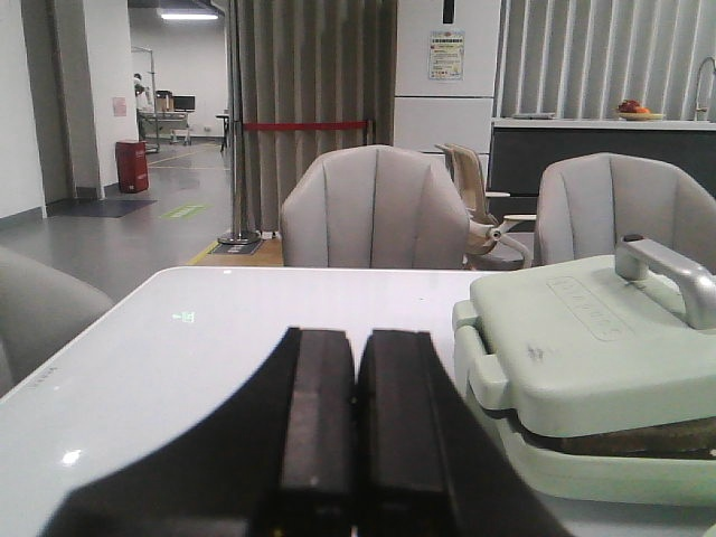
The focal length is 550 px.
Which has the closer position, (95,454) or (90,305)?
(95,454)

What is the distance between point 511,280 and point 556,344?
140mm

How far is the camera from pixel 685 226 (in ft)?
4.36

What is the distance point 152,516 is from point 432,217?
1387 mm

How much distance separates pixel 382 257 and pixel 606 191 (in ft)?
1.97

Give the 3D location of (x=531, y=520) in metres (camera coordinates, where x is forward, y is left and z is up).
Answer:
(0.067, -0.021, -0.033)

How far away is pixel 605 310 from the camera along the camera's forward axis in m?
0.44

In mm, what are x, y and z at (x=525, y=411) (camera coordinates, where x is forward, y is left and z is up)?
(366, -110, -111)

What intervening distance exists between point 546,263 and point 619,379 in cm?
96.6

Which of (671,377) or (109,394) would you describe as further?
(109,394)

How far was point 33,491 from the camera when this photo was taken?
0.41 metres

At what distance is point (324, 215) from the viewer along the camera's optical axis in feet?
4.87

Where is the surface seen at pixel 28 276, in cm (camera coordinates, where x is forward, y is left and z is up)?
(70.8, 42.3, -4.3)

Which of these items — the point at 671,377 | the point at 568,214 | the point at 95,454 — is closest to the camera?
the point at 671,377

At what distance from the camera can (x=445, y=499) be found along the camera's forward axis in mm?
71

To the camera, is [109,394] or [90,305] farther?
[90,305]

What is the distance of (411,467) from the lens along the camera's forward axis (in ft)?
0.24

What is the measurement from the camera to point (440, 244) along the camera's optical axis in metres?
1.42

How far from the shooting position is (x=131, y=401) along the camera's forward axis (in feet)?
1.73

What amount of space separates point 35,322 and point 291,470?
0.75m

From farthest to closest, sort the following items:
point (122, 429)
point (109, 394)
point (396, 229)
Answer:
point (396, 229) → point (109, 394) → point (122, 429)

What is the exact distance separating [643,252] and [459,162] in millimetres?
1752

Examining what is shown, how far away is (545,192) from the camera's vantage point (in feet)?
4.37
